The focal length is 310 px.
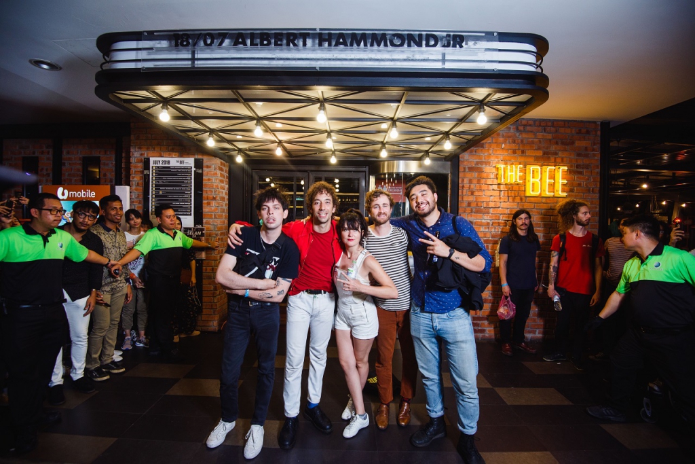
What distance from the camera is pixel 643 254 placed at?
259cm

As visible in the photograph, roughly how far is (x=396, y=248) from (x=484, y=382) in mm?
2082

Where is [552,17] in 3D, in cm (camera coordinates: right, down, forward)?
(169, -177, 255)

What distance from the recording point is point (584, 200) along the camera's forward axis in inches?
188

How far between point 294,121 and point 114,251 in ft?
8.42

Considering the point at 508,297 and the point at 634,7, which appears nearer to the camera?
the point at 634,7

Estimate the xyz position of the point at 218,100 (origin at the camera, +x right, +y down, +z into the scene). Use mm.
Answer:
(-1198, -1227, 2881)

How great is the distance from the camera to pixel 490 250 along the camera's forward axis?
4.75 metres

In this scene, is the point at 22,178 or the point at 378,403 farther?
the point at 22,178

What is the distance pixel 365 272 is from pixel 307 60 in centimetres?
173

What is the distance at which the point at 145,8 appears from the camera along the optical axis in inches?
99.7

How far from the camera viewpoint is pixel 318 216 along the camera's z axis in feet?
8.33

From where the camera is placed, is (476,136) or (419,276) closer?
(419,276)

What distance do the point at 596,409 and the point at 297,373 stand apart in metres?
2.75

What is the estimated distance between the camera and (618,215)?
5.35 meters

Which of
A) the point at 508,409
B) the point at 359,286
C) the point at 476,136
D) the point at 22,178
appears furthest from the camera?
the point at 22,178

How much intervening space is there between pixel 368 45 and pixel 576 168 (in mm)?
4126

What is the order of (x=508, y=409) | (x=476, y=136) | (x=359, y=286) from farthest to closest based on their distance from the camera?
1. (x=476, y=136)
2. (x=508, y=409)
3. (x=359, y=286)

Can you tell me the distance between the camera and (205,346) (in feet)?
14.1

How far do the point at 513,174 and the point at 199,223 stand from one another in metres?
4.89

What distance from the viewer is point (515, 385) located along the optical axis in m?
3.38

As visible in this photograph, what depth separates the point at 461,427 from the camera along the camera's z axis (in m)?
2.28

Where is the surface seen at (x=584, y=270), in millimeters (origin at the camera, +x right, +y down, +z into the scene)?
(2986, 488, 3904)
